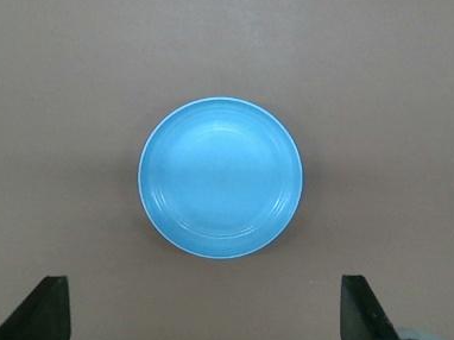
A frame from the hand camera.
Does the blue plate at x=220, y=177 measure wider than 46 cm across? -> No.
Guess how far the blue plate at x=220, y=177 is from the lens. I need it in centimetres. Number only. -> 57.3
